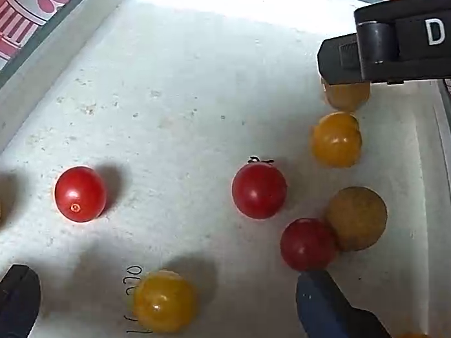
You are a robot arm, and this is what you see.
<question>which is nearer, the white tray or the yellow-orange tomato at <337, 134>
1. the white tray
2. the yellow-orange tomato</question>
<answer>2. the yellow-orange tomato</answer>
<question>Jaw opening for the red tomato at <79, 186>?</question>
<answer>19 mm</answer>
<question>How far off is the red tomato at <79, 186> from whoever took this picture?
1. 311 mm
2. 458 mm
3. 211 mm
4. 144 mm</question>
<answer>4. 144 mm</answer>
